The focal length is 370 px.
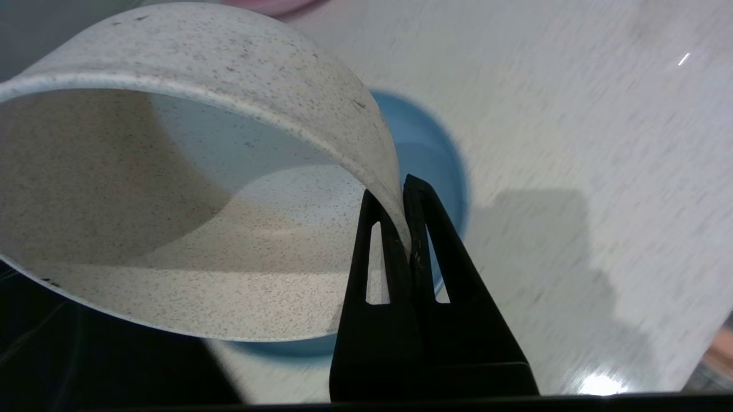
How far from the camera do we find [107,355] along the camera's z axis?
297mm

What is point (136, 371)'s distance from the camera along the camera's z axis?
28.2 centimetres

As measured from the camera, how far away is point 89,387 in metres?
0.287

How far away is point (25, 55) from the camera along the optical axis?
0.450m

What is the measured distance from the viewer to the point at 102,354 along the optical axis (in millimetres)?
299
